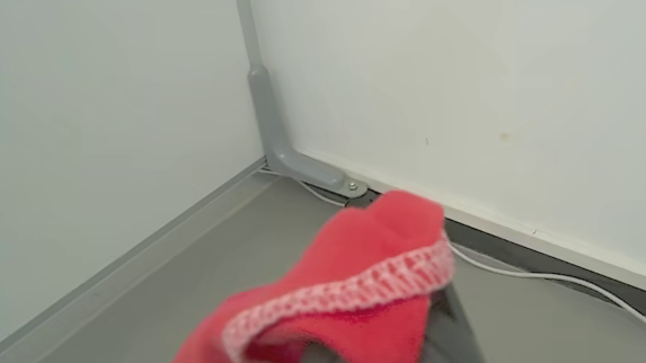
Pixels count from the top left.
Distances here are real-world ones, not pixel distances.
Question: What distance separates the spot at (518, 108) from the spot at (489, 209)?
Answer: roughly 15.2 centimeters

Question: please estimate depth for the spot at (125, 327)
Answer: roughly 71.7 centimeters

Question: I want to know how far the spot at (595, 226) is from the spot at (547, 1).
Answer: roughly 25.8 centimeters

